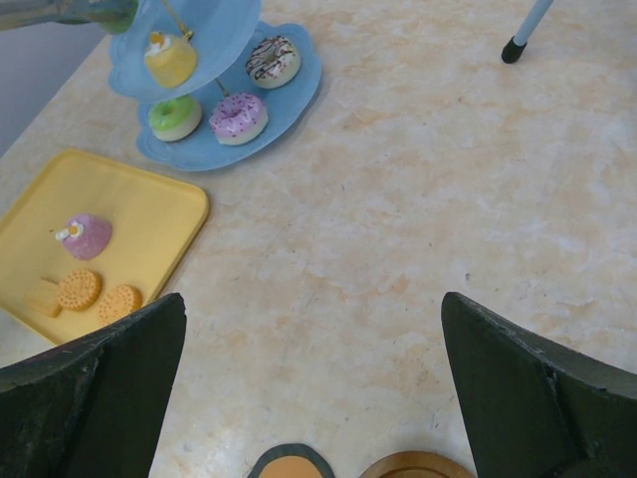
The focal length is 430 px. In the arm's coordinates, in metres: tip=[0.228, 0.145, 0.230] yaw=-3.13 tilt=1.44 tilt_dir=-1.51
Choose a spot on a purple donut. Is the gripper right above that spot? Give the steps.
Purple donut: pixel (238, 115)
Spot straight below the gripper: (401, 416)
Error right in the picture ≈ -0.152 m
Error up in the picture ≈ 0.328 m
Picture right, in the arm's axes = (cos(yaw), sin(yaw)) = (cos(-3.13), sin(-3.13)) = (-1.000, -0.012)
Picture up, in the arm's axes = (-sin(yaw), cos(yaw)) = (0.012, -1.000)
Move = error right × picture right + error up × picture up = -0.152 × (-1.000, -0.012) + 0.328 × (0.012, -1.000) = (0.156, -0.326) m
Target = tip + move = (0.228, 0.145) + (0.156, -0.326) = (0.384, -0.181) m
Distance to move = √(0.156² + (-0.326)²) = 0.361 m
Lined up (within 0.02 m)? 0.361 ≥ 0.02, so no
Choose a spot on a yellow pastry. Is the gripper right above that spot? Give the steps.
Yellow pastry: pixel (170, 54)
Spot straight below the gripper: (401, 416)
Error right in the picture ≈ -0.189 m
Error up in the picture ≈ 0.339 m
Picture right, in the arm's axes = (cos(yaw), sin(yaw)) = (cos(-3.13), sin(-3.13)) = (-1.000, -0.012)
Picture up, in the arm's axes = (-sin(yaw), cos(yaw)) = (0.012, -1.000)
Move = error right × picture right + error up × picture up = -0.189 × (-1.000, -0.012) + 0.339 × (0.012, -1.000) = (0.193, -0.337) m
Target = tip + move = (0.228, 0.145) + (0.193, -0.337) = (0.421, -0.192) m
Distance to move = √(0.193² + (-0.337)²) = 0.388 m
Lined up (within 0.02 m)? 0.388 ≥ 0.02, so no
